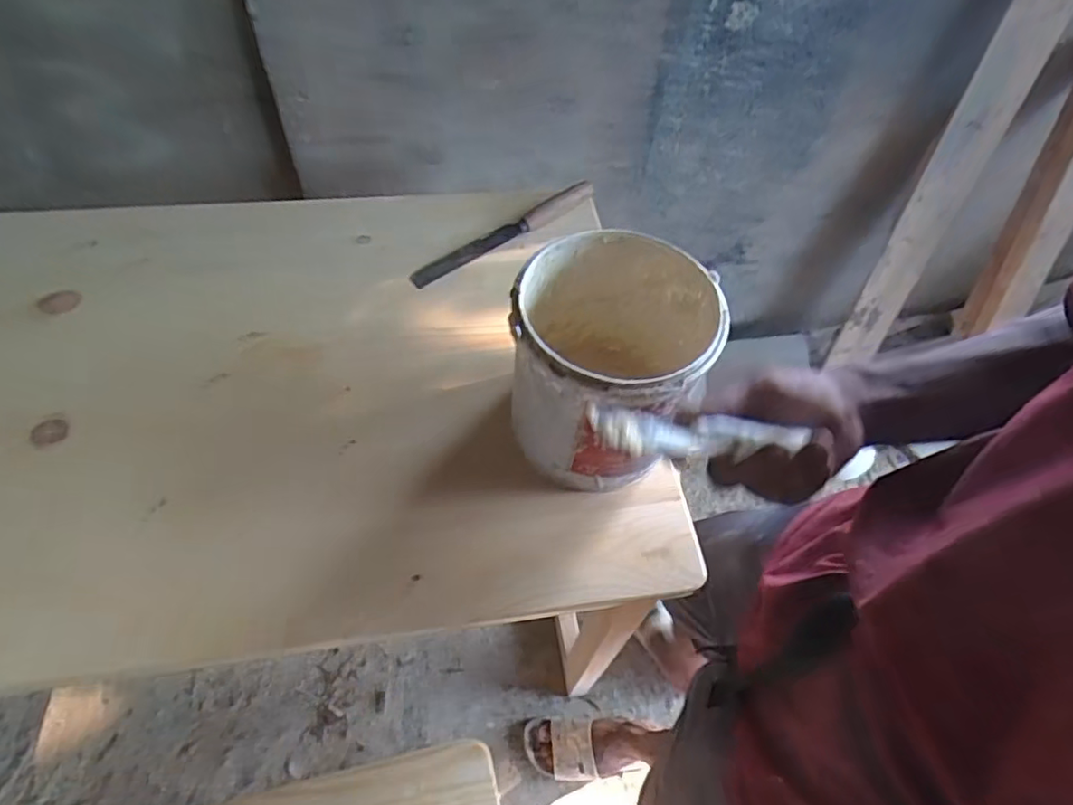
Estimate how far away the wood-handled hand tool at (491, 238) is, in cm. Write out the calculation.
Edge pixels: (413, 284), (592, 187)
Real span across the view ≈ 27.4 cm
Apparent span = √((592 − 413)² + (284 − 187)²) = 204 px
Focal length ≈ 600 px
Distance = focal length × real span ÷ apparent span = 600 × 27.4 ÷ 204 = 80.6 cm
